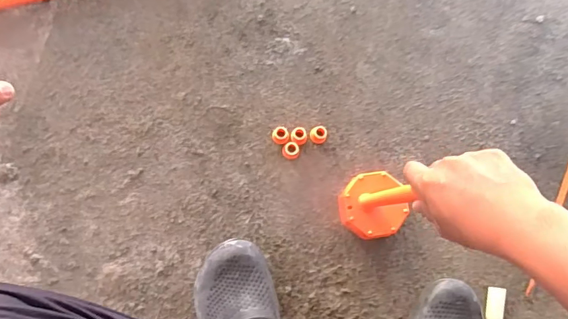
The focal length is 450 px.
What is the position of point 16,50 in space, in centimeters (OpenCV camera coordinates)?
(-43.2, -17.4, 76.1)

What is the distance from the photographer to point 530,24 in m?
0.79

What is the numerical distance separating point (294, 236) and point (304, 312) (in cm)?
12.0

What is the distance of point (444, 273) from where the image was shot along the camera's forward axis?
27.74 inches

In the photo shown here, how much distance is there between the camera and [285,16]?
0.78 metres

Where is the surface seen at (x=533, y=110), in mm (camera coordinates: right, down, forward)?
(426, -82, 758)

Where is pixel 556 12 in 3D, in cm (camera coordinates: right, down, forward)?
(48.1, -25.7, 79.5)

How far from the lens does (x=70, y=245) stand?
70.2 cm

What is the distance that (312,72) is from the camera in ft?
2.52

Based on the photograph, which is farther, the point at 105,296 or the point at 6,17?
the point at 6,17

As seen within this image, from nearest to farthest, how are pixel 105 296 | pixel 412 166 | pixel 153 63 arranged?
pixel 412 166 → pixel 105 296 → pixel 153 63

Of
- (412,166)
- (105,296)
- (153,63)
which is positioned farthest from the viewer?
(153,63)

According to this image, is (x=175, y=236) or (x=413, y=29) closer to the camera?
(x=175, y=236)

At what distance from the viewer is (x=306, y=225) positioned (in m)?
0.72

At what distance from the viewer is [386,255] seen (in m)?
0.71

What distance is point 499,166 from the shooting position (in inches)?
15.04

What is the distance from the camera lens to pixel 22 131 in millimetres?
733

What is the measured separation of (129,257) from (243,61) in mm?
365

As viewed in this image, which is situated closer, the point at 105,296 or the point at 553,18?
the point at 105,296

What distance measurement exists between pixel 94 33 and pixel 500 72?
68.4 centimetres

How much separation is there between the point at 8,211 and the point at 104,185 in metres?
0.15

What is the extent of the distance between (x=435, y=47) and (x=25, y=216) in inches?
28.29

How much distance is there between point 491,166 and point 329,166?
0.37 m
